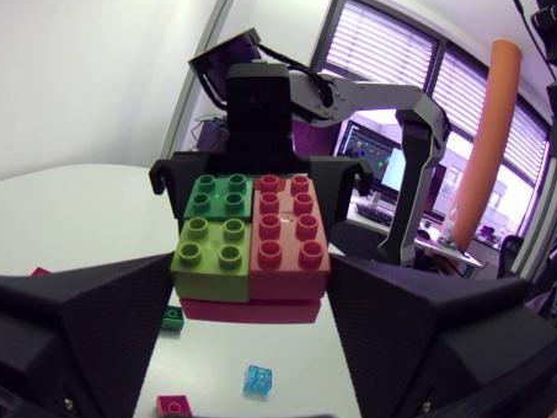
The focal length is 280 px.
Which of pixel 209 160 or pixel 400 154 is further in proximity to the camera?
pixel 400 154

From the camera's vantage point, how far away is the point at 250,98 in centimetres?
17.6

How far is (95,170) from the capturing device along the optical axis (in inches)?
28.70

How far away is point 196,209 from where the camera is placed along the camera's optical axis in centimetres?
12.7

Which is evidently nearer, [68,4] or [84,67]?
[68,4]

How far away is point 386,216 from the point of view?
1.69 metres

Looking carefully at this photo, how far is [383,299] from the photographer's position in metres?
0.07

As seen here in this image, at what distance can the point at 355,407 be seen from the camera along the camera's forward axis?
0.32 metres

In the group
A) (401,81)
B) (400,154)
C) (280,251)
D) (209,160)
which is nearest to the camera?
(280,251)

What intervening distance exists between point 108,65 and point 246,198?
2.956 ft

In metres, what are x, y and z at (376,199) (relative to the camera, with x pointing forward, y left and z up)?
(1.907, -0.703, 0.056)

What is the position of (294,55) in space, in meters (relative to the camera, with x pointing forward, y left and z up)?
(2.033, -0.157, 1.236)

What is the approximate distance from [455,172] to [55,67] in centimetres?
302.6

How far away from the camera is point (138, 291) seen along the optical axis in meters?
0.08

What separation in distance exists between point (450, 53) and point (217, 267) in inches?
114.34

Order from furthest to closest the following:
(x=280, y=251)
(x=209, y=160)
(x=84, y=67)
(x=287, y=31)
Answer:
(x=287, y=31)
(x=84, y=67)
(x=209, y=160)
(x=280, y=251)

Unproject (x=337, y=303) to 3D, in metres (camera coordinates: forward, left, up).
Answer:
(0.103, -0.023, -0.037)

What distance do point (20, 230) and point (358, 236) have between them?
1.55 metres

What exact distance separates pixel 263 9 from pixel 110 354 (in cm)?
248.3

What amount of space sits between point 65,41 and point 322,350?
0.92 m

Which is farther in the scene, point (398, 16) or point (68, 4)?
point (398, 16)

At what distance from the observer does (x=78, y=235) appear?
1.404ft

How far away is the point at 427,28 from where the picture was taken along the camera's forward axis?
6.140 feet
